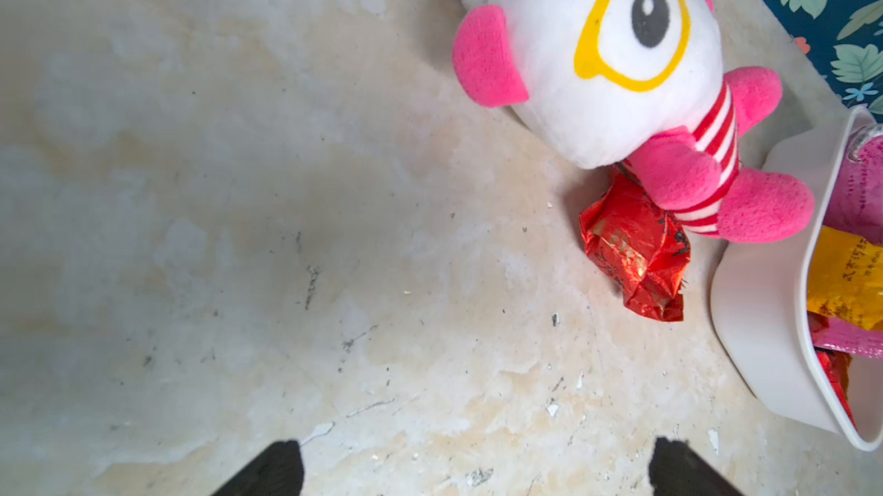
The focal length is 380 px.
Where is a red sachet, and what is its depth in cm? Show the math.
Pixel: (634, 236)
Opposite edges: (589, 207), (680, 288)
Size in the image = sqrt((680 - 589)**2 + (288 - 207)**2) = 122 px
Physical size ~ 6.7 cm
Distance from the camera = focal length * physical size / size in the image = 380 * 6.7 / 122 = 20.9 cm
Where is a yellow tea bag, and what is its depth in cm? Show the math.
Pixel: (866, 281)
Opposite edges: (867, 329), (877, 246)
Size in the image = sqrt((877 - 867)**2 + (329 - 246)**2) = 84 px
Physical size ~ 4.8 cm
Distance from the camera = focal length * physical size / size in the image = 380 * 4.8 / 84 = 21.7 cm
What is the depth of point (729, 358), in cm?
30.4
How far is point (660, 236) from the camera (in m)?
0.213
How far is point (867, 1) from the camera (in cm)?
40.6
